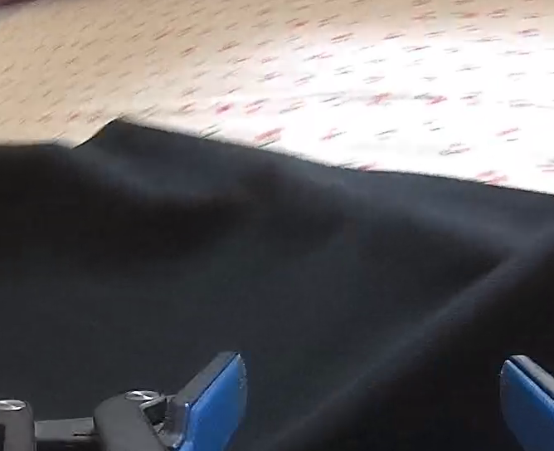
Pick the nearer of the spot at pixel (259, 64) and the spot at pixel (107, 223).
spot at pixel (107, 223)
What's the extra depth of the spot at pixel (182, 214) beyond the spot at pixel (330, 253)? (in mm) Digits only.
47
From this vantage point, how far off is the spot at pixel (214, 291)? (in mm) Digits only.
307
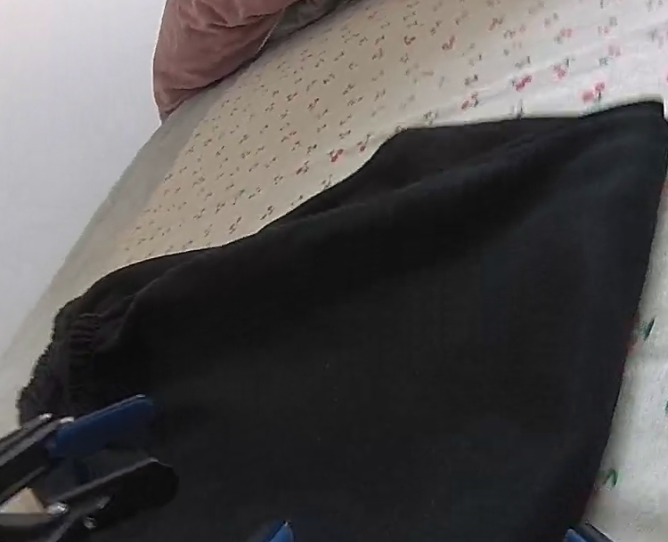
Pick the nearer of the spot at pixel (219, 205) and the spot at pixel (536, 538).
spot at pixel (536, 538)
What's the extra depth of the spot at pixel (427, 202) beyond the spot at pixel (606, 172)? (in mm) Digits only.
52
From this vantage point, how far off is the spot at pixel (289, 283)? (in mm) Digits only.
334
